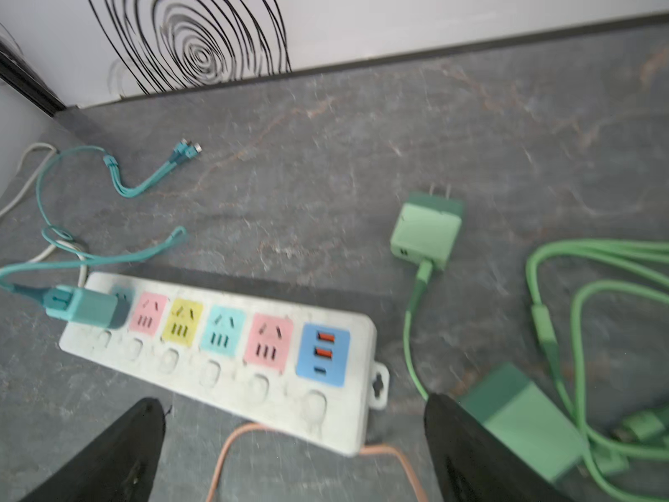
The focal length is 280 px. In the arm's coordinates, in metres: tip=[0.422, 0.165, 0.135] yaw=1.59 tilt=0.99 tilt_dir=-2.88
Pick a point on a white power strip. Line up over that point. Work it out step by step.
White power strip: at (278, 361)
Spot straight below the gripper: (346, 409)
Error right in the image ≈ -0.046 m
Error up in the image ≈ 0.028 m
Image right, in the arm's axes = (cos(yaw), sin(yaw)) = (cos(1.59), sin(1.59)) = (-0.019, 1.000)
Image up, in the arm's axes = (-sin(yaw), cos(yaw)) = (-1.000, -0.019)
Move = error right × image right + error up × image up = -0.046 × (-0.019, 1.000) + 0.028 × (-1.000, -0.019) = (-0.027, -0.047) m
Target = tip + move = (0.422, 0.165) + (-0.027, -0.047) = (0.395, 0.118) m
Distance to move = √((-0.027)² + (-0.047)²) = 0.054 m
Lined up already (within 0.02 m)? 0.054 ≥ 0.02, so no
